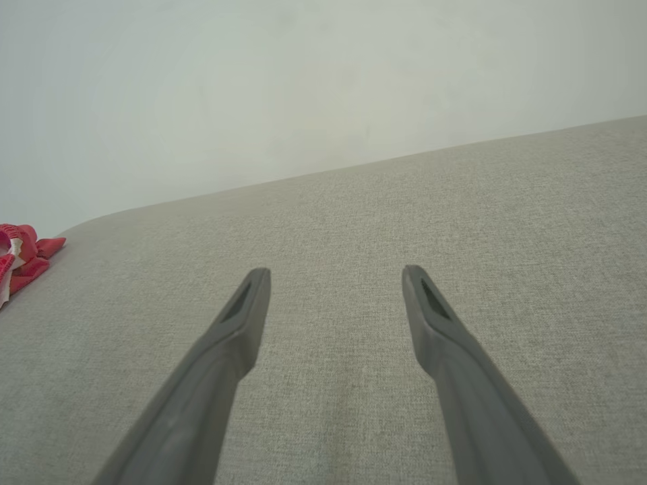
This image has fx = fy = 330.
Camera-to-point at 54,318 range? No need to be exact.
32 cm
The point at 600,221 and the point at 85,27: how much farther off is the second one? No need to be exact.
40 cm
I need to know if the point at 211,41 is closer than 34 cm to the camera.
No
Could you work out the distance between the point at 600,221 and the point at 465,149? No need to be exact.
21 cm
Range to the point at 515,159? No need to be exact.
32 cm
